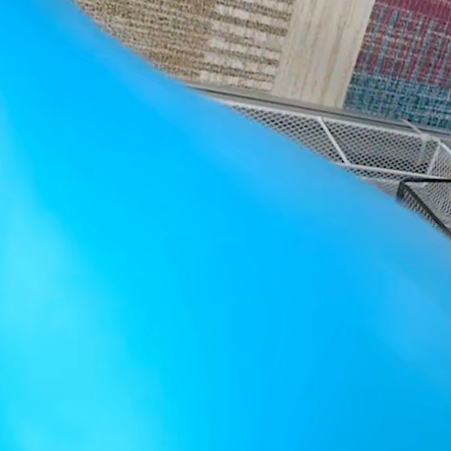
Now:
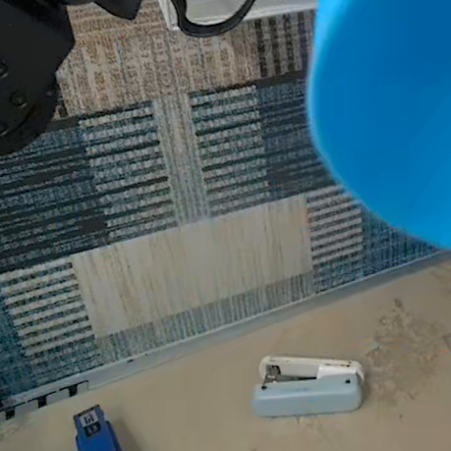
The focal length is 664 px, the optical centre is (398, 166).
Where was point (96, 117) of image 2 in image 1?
out of view
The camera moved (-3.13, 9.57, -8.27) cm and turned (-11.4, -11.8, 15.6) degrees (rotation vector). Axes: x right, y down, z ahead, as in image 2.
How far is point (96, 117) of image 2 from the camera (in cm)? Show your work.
Match in image 1: out of view, so can't triangulate
Estimated depth ≈ 64.2 cm
